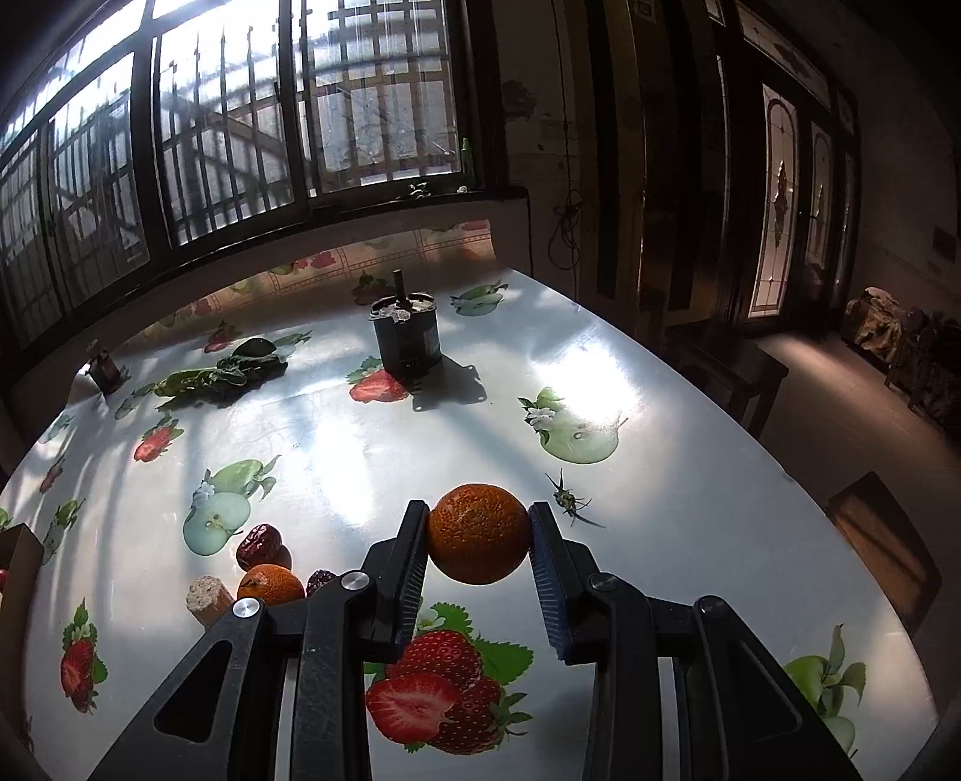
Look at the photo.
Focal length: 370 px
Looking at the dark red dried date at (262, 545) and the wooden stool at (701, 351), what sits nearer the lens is the dark red dried date.
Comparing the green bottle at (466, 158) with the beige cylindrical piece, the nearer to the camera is the beige cylindrical piece.
